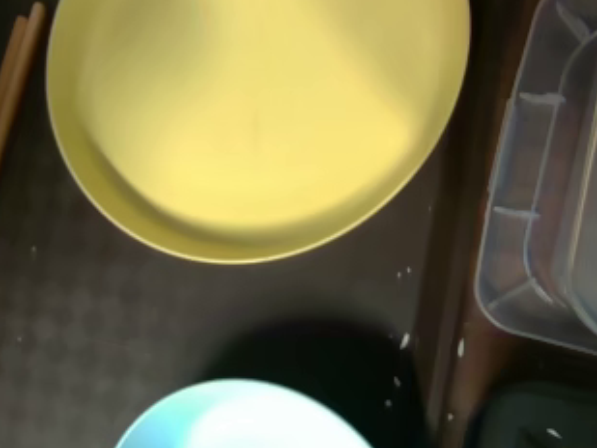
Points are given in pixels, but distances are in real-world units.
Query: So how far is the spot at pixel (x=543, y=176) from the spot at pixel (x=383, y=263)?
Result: 68 millimeters
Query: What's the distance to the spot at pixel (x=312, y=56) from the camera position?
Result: 283 millimeters
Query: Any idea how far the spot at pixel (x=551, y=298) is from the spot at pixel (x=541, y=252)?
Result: 18 millimeters
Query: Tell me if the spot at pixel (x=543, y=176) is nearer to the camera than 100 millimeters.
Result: Nope
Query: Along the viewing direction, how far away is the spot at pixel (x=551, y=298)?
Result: 257 millimeters
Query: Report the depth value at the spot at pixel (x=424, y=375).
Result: 262 millimeters
